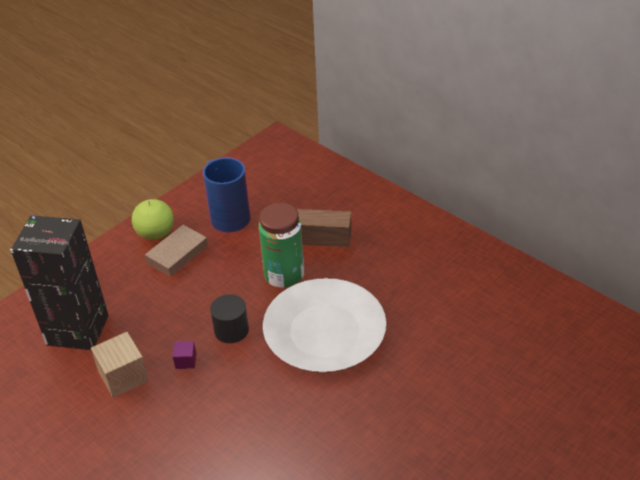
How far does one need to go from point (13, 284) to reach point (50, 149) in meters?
0.65

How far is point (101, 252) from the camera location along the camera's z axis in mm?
1490

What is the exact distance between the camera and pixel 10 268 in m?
2.72

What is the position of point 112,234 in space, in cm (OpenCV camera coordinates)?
(-34.9, -0.9, 152.1)

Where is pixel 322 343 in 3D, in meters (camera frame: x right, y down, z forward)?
(0.004, 0.152, 1.326)

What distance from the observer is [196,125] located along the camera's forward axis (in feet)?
10.54

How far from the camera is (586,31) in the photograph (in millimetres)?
1304

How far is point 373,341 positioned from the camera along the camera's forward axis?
4.295ft

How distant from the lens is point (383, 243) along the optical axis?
148.1 centimetres

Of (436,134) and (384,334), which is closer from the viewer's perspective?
(384,334)

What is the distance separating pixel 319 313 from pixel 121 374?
0.31m

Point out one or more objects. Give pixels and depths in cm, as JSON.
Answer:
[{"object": "box", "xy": [176, 250], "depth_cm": 145.6}, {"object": "plate", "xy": [324, 325], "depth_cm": 135.1}]

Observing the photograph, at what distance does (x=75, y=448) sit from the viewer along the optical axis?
1214mm

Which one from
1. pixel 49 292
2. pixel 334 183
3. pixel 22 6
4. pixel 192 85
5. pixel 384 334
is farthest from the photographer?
pixel 22 6

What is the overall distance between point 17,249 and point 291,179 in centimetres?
54.7

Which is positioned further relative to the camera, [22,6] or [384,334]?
[22,6]

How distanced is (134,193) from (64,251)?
1.77 m

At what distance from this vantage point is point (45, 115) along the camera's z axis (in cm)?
329.1
